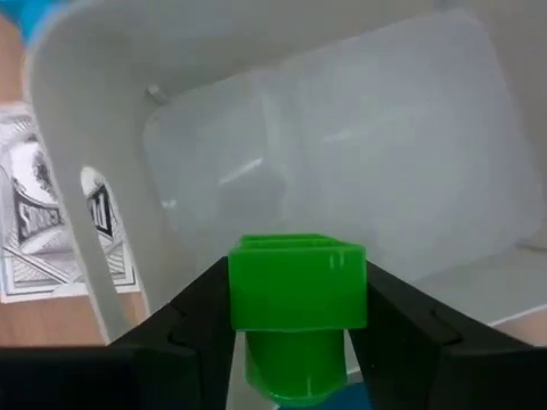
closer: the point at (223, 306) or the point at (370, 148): the point at (223, 306)
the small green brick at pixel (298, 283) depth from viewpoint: 85 millimetres
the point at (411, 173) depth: 182 millimetres
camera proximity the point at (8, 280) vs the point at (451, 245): the point at (8, 280)
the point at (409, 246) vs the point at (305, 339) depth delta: 95 millimetres
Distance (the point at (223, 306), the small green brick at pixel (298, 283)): 19 millimetres
